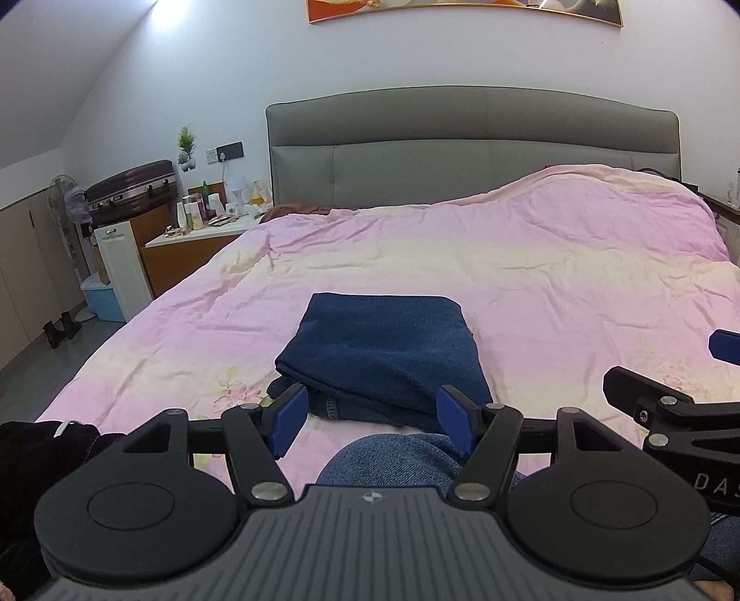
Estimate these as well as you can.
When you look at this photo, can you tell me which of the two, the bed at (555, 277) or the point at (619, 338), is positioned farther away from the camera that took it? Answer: The bed at (555, 277).
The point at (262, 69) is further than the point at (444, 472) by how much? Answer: 112.6 centimeters.
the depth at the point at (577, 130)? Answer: 110.6 centimeters.
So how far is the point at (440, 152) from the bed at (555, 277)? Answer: 81.0 centimeters.
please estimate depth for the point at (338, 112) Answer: 131.6 centimeters.
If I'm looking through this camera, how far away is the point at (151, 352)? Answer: 54.0 centimeters.
